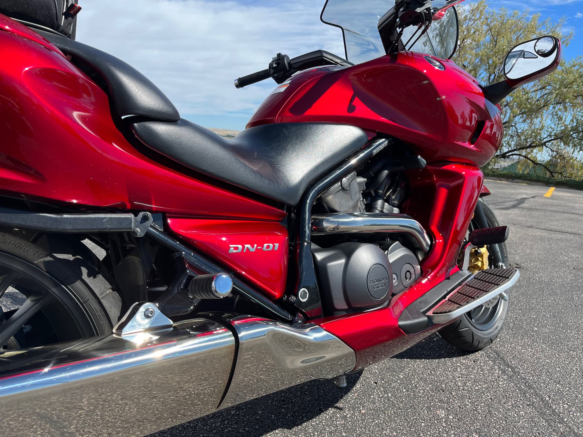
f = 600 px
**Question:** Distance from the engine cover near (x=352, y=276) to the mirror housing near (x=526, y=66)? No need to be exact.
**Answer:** 0.7 metres.

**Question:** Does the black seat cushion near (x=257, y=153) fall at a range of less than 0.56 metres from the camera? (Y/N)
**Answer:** N.

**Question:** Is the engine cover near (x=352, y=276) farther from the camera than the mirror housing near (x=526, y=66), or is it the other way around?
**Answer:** The mirror housing.

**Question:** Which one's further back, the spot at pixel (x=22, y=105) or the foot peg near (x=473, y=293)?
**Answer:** The foot peg near (x=473, y=293).

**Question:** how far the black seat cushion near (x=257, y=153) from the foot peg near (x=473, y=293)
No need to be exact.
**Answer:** 0.6 metres.

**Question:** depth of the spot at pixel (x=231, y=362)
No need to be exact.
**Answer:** 1.0 metres.

